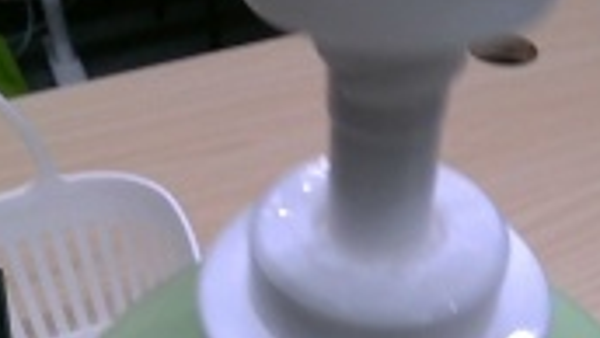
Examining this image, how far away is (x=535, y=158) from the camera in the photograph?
441 millimetres

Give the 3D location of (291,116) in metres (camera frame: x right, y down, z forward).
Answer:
(-0.005, -0.031, 0.482)

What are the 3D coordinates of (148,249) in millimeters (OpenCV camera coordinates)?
(-55, 29, 274)

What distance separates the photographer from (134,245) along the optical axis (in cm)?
27.7

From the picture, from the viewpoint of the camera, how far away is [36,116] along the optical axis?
1.599ft

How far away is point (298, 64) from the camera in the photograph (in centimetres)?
53.6

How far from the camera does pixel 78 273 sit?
28.4 cm

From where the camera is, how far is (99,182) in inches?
10.44

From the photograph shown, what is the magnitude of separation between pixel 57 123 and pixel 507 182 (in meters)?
0.274

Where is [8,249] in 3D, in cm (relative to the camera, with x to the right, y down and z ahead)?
(-10.2, 2.9, 26.7)

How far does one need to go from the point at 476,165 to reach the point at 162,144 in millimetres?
185

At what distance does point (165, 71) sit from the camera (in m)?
0.530

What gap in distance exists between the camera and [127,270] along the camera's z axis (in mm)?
285

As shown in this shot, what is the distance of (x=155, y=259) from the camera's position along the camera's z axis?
273mm
